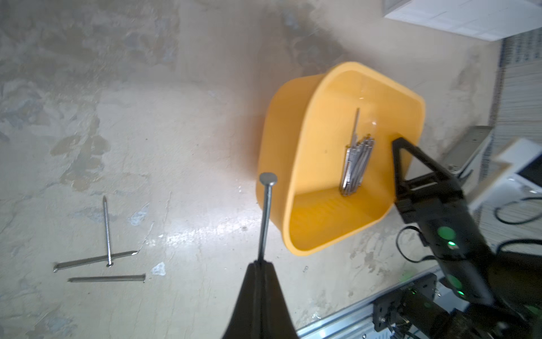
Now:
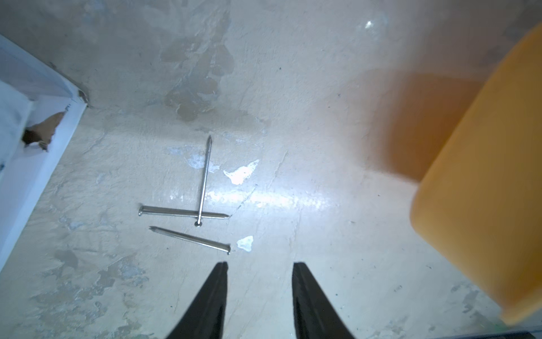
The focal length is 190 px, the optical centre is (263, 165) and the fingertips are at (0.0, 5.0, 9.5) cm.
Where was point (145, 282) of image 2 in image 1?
[74, 329]
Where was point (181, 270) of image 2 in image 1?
[106, 308]
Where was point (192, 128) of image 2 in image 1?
[88, 194]
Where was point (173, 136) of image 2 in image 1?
[73, 203]
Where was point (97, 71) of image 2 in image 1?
out of view
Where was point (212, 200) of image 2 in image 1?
[118, 242]
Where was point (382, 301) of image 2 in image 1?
[297, 283]
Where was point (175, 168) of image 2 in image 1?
[80, 227]
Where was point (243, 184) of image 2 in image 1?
[142, 224]
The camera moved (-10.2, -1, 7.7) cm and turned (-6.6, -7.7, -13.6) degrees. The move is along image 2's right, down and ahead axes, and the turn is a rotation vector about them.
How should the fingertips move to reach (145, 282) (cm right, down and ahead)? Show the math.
In image 1: (74, 329)
Lens distortion: small
With the camera's turn undone = (74, 329) rotated by (6.6, 7.7, 13.6) degrees = (105, 243)
Disparity in x = 105 − 145 = -40 px
Pixels from centre = 105 − 263 = -158 px
Depth = (focal length × move right − pixels from centre × move ahead) / disparity = (190 × (-10.2) − (-158) × 7.7) / (-40) = (-1938 − (-1216.6)) / (-40) = -721.4 / (-40) = 18.0 cm
Right of the camera ≈ -11.2 cm
Down from the camera ≈ 10.4 cm
From the fingertips = (right, down, depth) − fingertips = (-11.2, 10.4, 18.0) − (0.0, 5.0, 9.5) = (-11.2, 5.4, 8.5) cm
Between the fingers? no
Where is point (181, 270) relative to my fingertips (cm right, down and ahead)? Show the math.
In image 1: (106, 308)
Lens distortion: small
With the camera's turn undone = (106, 308) rotated by (6.6, 7.7, 13.6) degrees = (131, 234)
Disparity in x = 131 − 181 = -50 px
Pixels from centre = 131 − 263 = -132 px
Depth = (focal length × move right − pixels from centre × move ahead) / disparity = (190 × (-10.2) − (-132) × 7.7) / (-50) = (-1938 − (-1016.4)) / (-50) = -921.6 / (-50) = 18.4 cm
Right of the camera ≈ -7.9 cm
Down from the camera ≈ 9.6 cm
From the fingertips = (right, down, depth) − fingertips = (-7.9, 9.6, 18.4) − (0.0, 5.0, 9.5) = (-7.9, 4.6, 8.9) cm
Between the fingers? no
